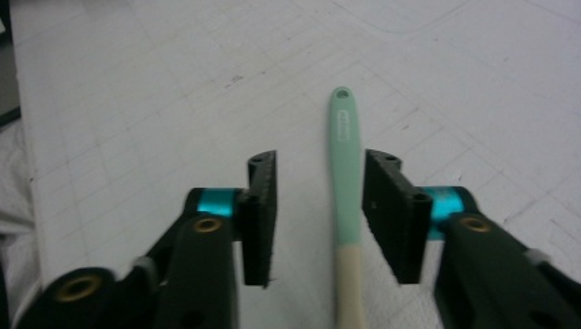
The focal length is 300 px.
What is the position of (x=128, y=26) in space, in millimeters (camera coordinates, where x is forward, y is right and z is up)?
(290, -159, 135)

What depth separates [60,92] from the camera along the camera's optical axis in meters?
0.252

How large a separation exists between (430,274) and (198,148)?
151 millimetres

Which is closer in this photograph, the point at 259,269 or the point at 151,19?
the point at 259,269

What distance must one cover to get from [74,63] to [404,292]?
323mm

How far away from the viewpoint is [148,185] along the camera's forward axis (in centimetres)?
18.8

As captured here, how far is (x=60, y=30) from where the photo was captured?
1.005 ft

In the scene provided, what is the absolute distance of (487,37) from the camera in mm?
208

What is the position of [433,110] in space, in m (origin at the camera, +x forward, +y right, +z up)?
(0.183, 0.089, 0.033)

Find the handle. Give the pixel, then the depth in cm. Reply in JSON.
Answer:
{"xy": [344, 170], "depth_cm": 17.0}

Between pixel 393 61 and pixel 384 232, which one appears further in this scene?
pixel 393 61

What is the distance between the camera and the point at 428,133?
17.5 cm

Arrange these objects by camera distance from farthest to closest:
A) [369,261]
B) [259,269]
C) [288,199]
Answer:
[288,199], [369,261], [259,269]

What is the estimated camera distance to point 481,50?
0.665ft

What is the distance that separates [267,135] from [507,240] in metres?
0.149

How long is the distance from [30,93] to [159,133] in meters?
0.147

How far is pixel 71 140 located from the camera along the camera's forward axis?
0.220m

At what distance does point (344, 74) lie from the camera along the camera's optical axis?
21.0 cm
